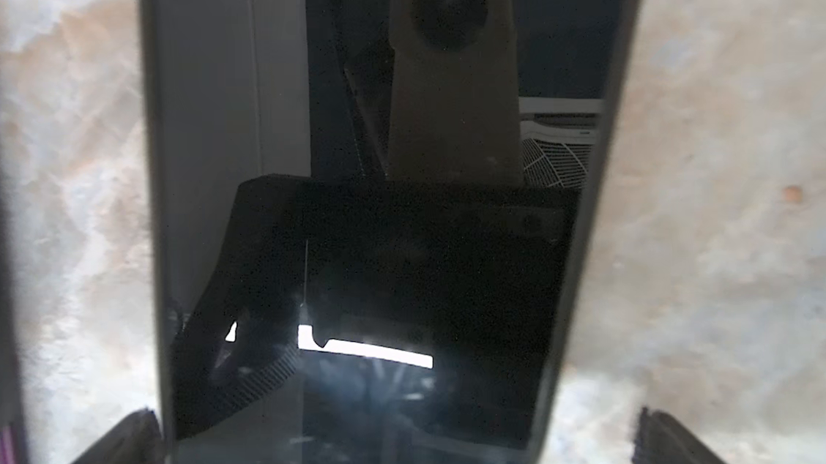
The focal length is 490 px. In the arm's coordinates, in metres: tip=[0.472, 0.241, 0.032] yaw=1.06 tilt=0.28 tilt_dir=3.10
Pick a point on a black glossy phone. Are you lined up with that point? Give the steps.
Black glossy phone: pixel (389, 143)
Spot straight below the gripper: (384, 435)
Offset right in the image ≈ 0.001 m
Offset up in the image ≈ 0.054 m
Image right, in the arm's axes = (cos(yaw), sin(yaw)) = (cos(1.06), sin(1.06)) = (0.489, 0.872)
Image up, in the arm's axes = (-sin(yaw), cos(yaw)) = (-0.872, 0.489)
Move = offset right · image right + offset up · image up = 0.001 · (0.489, 0.872) + 0.054 · (-0.872, 0.489) = (-0.047, 0.027) m
Goal = tip + move = (0.472, 0.241) + (-0.047, 0.027) = (0.425, 0.268) m
Length of the move = √((-0.047)² + 0.027²) = 0.054 m
Lined up (within 0.02 m)? 0.054 ≥ 0.02, so no
